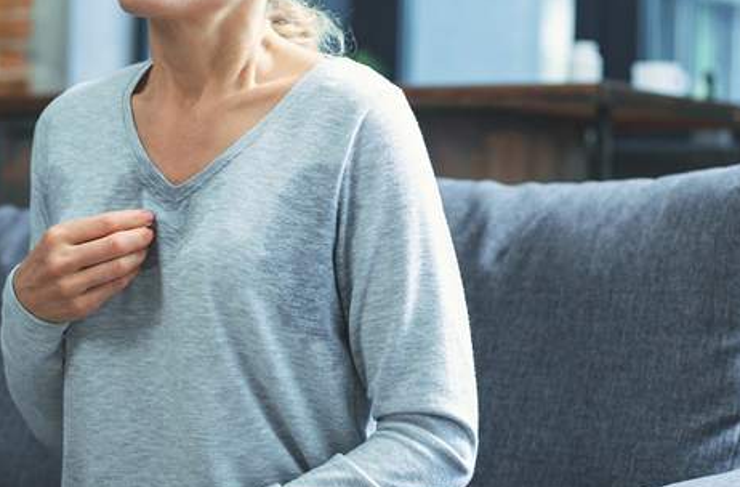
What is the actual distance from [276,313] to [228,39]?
0.28 m

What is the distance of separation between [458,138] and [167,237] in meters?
1.90

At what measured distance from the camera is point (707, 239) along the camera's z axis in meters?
1.68

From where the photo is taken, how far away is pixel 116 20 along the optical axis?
480 cm

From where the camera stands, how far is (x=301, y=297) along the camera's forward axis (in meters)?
1.45

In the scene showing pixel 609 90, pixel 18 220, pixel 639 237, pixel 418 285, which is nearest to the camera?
pixel 418 285

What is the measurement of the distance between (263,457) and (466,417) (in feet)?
0.61

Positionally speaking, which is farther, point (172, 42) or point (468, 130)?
point (468, 130)

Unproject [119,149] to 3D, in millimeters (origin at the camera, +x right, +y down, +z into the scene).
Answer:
(-243, -91, 1577)

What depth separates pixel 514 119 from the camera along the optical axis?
3.32m

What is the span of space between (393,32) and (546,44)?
0.42m

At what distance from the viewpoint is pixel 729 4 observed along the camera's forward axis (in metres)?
3.83

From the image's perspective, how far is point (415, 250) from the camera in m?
1.41

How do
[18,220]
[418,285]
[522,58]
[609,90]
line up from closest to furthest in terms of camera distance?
[418,285], [18,220], [609,90], [522,58]

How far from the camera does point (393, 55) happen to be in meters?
4.30

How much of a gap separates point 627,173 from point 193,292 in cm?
245

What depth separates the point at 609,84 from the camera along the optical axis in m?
3.04

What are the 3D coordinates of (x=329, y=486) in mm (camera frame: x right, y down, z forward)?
(-34, 201, 1358)

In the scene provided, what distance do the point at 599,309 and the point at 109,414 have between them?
21.2 inches

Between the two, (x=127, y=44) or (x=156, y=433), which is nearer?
(x=156, y=433)

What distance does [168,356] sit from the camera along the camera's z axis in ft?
4.81

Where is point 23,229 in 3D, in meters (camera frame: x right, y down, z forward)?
(-0.48, -0.02, 2.25)
